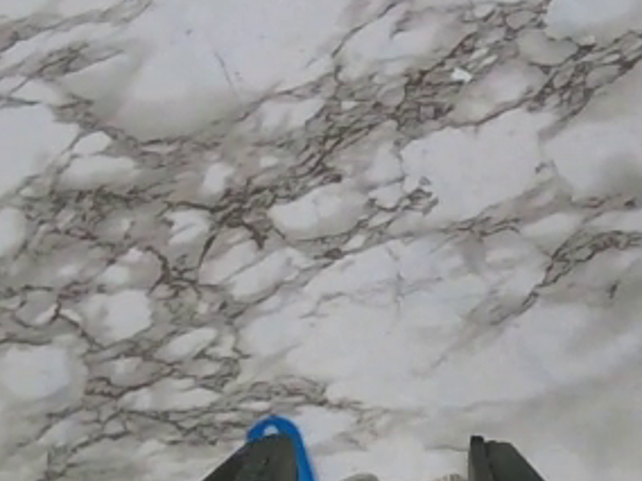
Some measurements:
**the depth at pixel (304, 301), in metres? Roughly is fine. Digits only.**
0.36

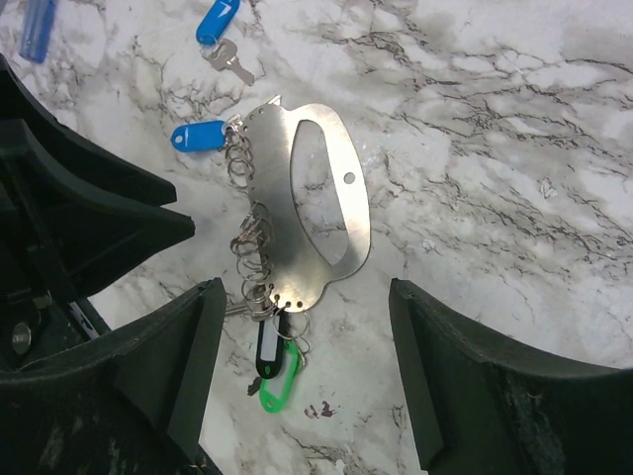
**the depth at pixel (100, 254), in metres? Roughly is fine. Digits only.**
0.21

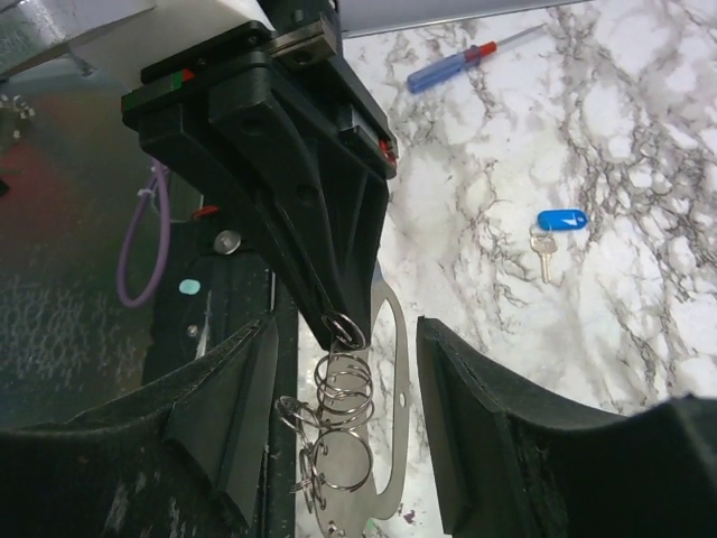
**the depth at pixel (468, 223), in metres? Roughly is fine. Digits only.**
0.45

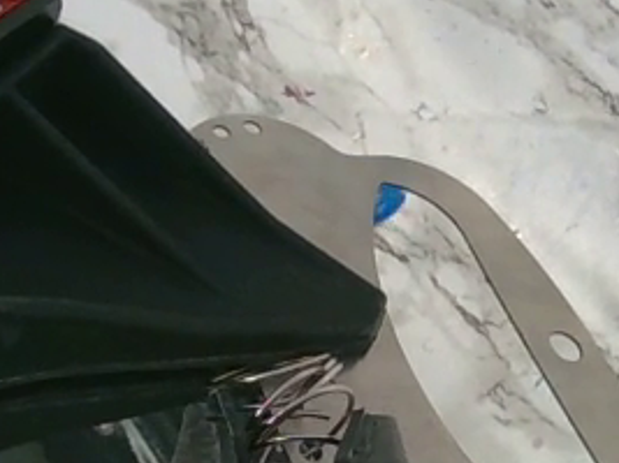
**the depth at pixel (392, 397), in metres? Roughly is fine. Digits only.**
0.18

